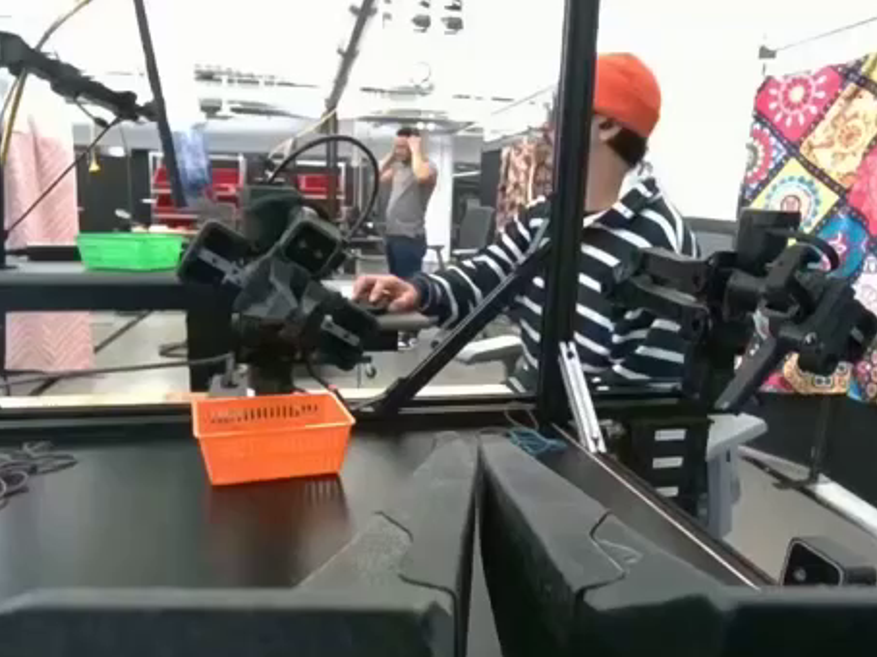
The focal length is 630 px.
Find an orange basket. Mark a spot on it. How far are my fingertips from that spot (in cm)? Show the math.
Where the fingertips would meet: at (477, 462), depth ≈ 11.0 cm
Orange basket: at (273, 435), depth ≈ 57.6 cm
Forward = object depth - fingertip depth = 57.6 - 11.0 = 46.6 cm
Right of the fingertips ≈ -14.4 cm
Down from the fingertips ≈ 5.7 cm
Straight-line distance = √(forward² + right² + down²) = √(46.6² + (-14.4)² + 5.7²) = 49.1 cm
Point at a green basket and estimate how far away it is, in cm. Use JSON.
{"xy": [111, 250], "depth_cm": 102.0}
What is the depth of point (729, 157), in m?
2.692
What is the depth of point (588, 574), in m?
0.061
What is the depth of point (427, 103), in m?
3.443
